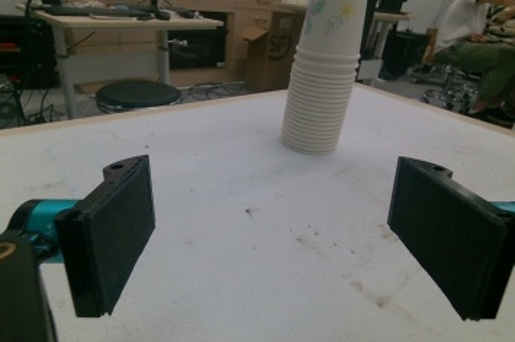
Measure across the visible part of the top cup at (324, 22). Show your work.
Actual size ≈ 5.7 cm
Opposite edges: (305, 19), (361, 28)
Size in pixels = √((361 - 305)² + (28 - 19)²) = 57 px
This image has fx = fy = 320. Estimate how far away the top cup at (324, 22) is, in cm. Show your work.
Distance = focal length · actual size / size in pixels = 320 · 5.7 / 57 = 32.0 cm
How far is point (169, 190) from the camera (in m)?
0.28
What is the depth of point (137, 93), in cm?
117.9
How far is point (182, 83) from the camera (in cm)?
270.7
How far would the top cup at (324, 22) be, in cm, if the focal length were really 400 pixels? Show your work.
Distance = focal length · actual size / size in pixels = 400 · 5.7 / 57 = 40.0 cm
